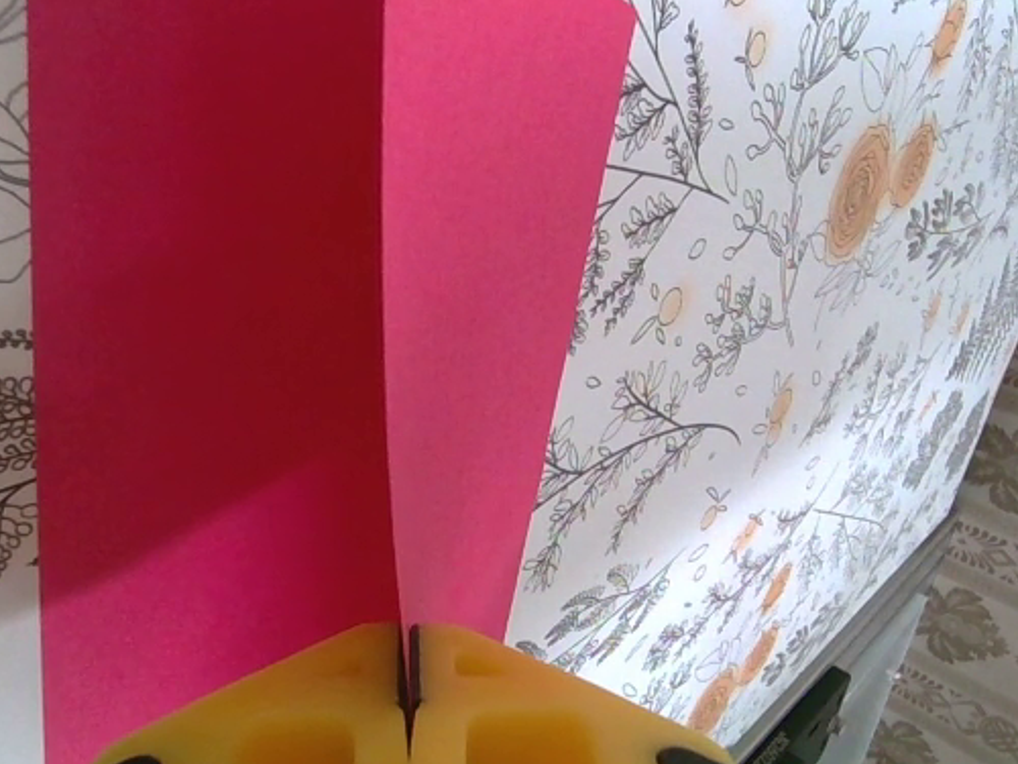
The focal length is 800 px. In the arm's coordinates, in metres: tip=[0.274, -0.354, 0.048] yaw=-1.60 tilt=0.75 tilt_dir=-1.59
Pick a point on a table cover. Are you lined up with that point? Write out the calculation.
Table cover: pixel (764, 320)
Going straight down, the gripper lands at: (265, 548)
Error right in the image ≈ 0.158 m
Error up in the image ≈ -0.009 m (as if seen from straight overhead; perspective puts the point's pixel above the landing spot)
Image right, in the arm's axes = (cos(yaw), sin(yaw)) = (cos(-1.60), sin(-1.60)) = (-0.029, -1.000)
Image up, in the arm's axes = (-sin(yaw), cos(yaw)) = (1.000, -0.029)
Move = error right × image right + error up × image up = 0.158 × (-0.029, -1.000) + (-0.009) × (1.000, -0.029) = (-0.014, -0.158) m
Goal = tip + move = (0.274, -0.354) + (-0.014, -0.158) = (0.260, -0.512) m
Length of the move = √((-0.014)² + (-0.158)²) = 0.159 m
Lined up (within 0.02 m)? 0.159 ≥ 0.02, so no
